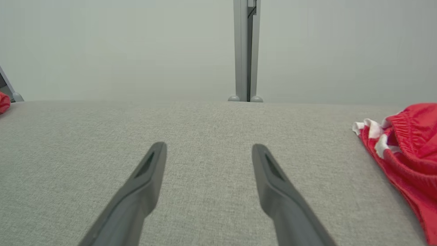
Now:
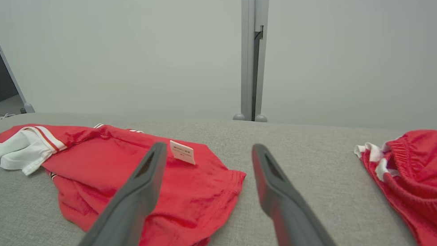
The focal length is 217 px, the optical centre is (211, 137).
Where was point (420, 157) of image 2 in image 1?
[422, 132]
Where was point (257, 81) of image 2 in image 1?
[252, 60]
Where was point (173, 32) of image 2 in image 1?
[161, 10]
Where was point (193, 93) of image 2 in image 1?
[186, 75]
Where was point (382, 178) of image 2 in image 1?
[382, 155]
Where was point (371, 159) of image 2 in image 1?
[370, 135]
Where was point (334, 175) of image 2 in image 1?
[331, 153]
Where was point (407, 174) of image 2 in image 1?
[408, 150]
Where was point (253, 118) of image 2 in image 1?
[248, 99]
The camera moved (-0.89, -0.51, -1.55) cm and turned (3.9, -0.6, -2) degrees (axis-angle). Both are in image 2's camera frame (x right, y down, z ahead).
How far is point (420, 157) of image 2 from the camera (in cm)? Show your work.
Match in image 1: (422, 132)
Lens distortion: too large to triangulate
Depth ~ 22.4 cm
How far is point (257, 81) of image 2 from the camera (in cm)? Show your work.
Match in image 1: (252, 60)
Lens distortion: small
Corrected for the turn = (252, 60) rotated by (-3.9, 0.6, 2) degrees = (256, 78)
Disparity in y = 78 - 81 = -3 px, too small to triangulate
Depth ~ 64.8 cm
